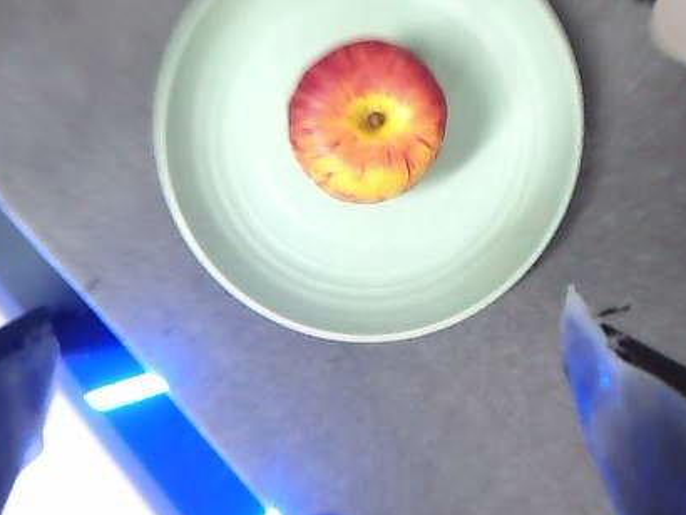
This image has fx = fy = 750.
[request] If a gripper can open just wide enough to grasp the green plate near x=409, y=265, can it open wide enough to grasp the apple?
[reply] Yes.
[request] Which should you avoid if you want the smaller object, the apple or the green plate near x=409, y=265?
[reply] The green plate.
